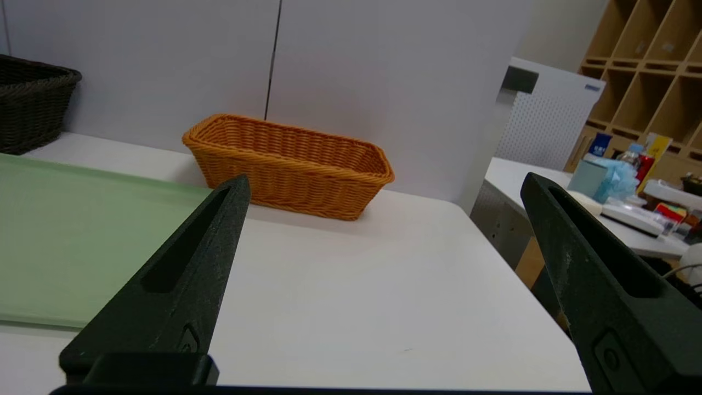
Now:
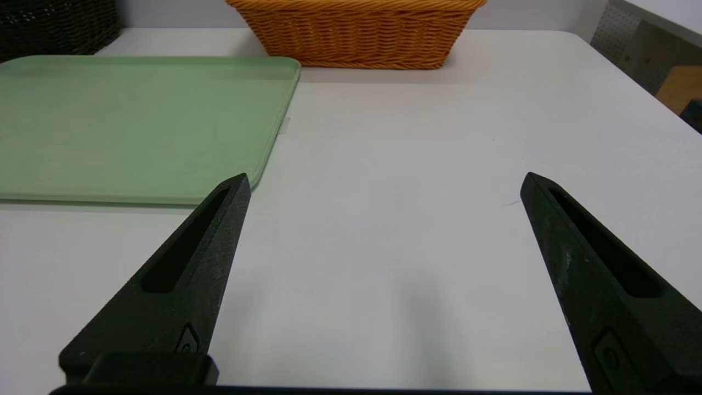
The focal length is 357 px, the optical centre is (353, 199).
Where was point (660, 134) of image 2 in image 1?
[512, 298]
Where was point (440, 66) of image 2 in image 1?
[355, 218]
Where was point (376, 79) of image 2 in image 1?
[302, 223]
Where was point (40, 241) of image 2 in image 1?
out of view
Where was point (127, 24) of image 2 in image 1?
[69, 130]
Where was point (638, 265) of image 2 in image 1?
on the gripper
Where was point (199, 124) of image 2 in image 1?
[130, 245]
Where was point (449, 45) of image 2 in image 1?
[364, 205]
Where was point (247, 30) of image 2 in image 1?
[189, 160]
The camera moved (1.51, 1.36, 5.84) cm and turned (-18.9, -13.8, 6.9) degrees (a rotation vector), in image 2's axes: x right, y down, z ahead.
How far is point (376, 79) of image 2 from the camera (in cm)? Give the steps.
Same point in image 1: (302, 223)
Lens distortion: small
Corrected for the turn = (302, 223) rotated by (18.9, 13.8, -6.9) degrees = (385, 104)
Parallax in y = 104 − 79 = 25 px
Pixels from centre = 104 − 199 = -95 px
Depth = (focal length × move down − pixels from centre × move ahead) / parallax = (357 × 1.36 − (-95) × 5.84) / 25 = (485.52 − (-554.8)) / 25 = 1040.32 / 25 = 41.6 cm
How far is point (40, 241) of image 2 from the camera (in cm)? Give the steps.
Same point in image 1: out of view, so can't triangulate
Depth ≈ 23.9 cm
